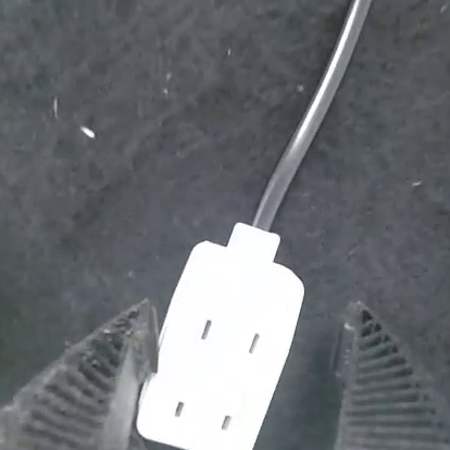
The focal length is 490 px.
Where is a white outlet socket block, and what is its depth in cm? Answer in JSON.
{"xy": [224, 348], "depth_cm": 11.4}
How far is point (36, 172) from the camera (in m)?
0.127
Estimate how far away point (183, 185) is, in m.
0.127
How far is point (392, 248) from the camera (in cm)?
12.9
